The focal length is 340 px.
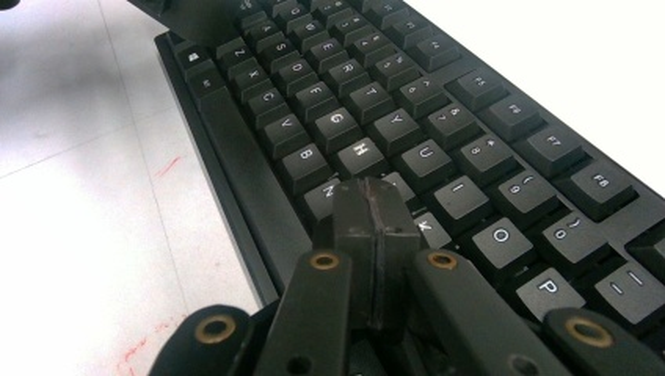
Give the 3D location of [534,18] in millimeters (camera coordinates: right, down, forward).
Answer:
(114, -96, 189)

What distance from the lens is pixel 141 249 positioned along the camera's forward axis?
5.43 inches

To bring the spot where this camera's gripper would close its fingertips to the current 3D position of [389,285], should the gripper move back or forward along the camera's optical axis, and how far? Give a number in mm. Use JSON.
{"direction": "back", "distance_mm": 36}

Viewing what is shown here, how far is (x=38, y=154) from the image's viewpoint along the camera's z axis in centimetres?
17.2

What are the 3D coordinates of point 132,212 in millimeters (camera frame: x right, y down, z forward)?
(-87, 10, 148)

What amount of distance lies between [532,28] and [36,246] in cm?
26.3

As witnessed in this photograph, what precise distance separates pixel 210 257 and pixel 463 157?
4.05 inches

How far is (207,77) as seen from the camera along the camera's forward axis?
0.164 meters

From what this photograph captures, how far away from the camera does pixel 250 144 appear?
13.9 centimetres

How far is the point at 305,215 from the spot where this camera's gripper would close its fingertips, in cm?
2.1

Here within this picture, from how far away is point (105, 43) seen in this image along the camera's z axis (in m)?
0.217

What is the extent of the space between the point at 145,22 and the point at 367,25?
6.13 inches

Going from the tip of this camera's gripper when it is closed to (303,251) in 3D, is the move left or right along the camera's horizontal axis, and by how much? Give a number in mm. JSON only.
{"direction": "left", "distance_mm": 18}

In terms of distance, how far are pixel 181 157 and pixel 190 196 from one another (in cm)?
2.4

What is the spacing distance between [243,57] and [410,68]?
3.19 inches

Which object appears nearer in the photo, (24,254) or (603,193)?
(603,193)

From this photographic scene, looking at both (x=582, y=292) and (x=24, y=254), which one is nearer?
(x=582, y=292)

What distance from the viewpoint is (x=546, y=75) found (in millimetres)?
166

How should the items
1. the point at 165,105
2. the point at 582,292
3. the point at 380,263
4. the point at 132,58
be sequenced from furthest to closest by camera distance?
the point at 132,58 → the point at 165,105 → the point at 582,292 → the point at 380,263

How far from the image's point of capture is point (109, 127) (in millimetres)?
177

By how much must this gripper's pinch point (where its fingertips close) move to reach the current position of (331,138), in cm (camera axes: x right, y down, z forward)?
(-0.9, -2.8, 2.1)

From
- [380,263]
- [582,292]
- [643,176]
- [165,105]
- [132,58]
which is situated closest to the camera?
[380,263]

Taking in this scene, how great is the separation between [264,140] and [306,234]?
0.049 metres

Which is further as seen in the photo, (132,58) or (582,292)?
(132,58)

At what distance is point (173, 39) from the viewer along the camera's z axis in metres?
0.183

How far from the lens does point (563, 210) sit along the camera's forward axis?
10.9cm

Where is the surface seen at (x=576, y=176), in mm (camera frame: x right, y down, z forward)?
(81, -4, 112)
